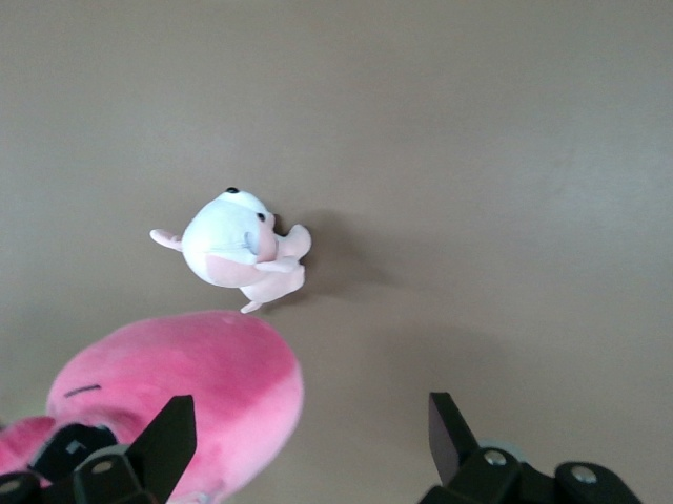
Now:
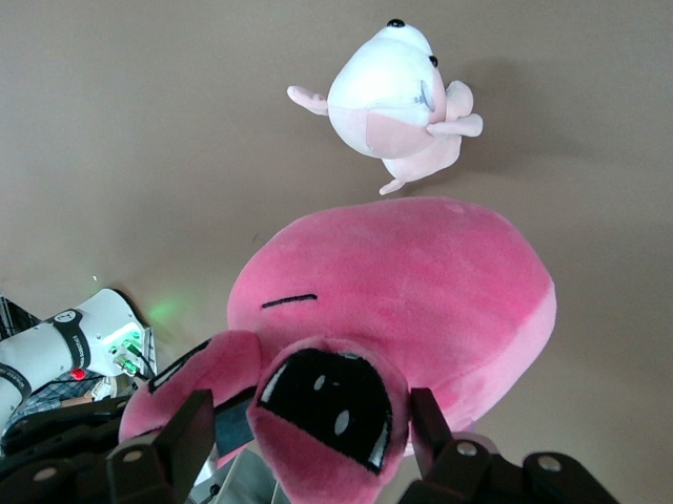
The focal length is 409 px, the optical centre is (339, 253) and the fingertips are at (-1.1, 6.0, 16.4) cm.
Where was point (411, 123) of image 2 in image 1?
[242, 262]
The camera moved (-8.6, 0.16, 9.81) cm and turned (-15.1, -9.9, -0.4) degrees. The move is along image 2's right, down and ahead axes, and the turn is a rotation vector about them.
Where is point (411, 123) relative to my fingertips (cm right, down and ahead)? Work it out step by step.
Match in image 1: (242, 262)
Lens distortion: small
With the camera's turn undone = (242, 262) rotated by (15.1, 9.9, 0.4) degrees = (313, 153)
Shift in x = 313 - 411 = -98 px
Pixels from centre = 313 - 339 = -26 px
Depth = (focal length * move right - pixels from centre * move ahead) / shift = (409 * (-8.6) - (-26) * 9.81) / (-98) = (-3517.4 - (-255.06)) / (-98) = -3262.34 / (-98) = 33.3 cm
Right of the camera: about 6.0 cm
Down from the camera: about -10.7 cm
Offset = (right, down, depth) - fingertips = (6.0, -10.7, 33.3) - (-1.1, 6.0, 16.4) = (7.1, -16.7, 16.9) cm
Is that point where the fingertips would close? no
